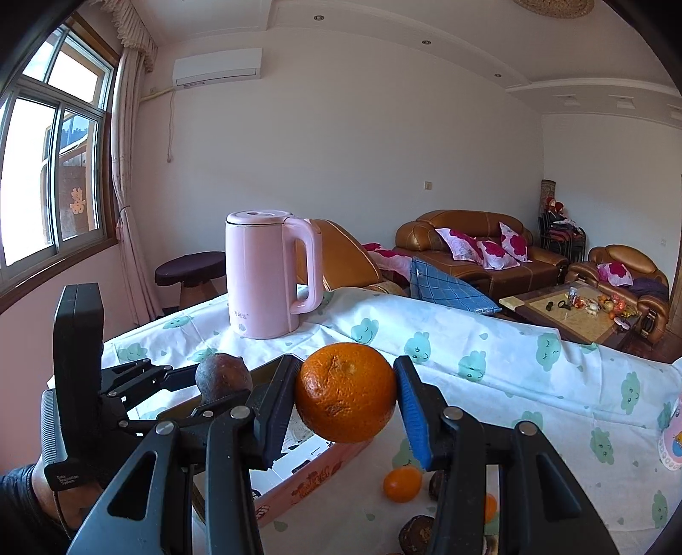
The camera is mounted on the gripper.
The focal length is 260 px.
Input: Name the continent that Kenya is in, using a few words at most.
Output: Africa
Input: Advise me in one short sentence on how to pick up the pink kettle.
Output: Grip it by the handle on its right side and keep it upright in case there is water inside.
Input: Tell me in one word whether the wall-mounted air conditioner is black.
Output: No
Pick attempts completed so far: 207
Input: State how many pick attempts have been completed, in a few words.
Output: 207 pick attempts
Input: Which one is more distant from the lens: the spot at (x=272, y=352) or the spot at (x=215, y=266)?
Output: That's the spot at (x=215, y=266).
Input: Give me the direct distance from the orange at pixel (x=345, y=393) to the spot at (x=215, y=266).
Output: Estimated: 72.4 inches.
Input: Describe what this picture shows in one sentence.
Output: A gripper holds an orange over a table with a patterned cloth, a pink kettle and an open box, in a living room with brown leather sofas.
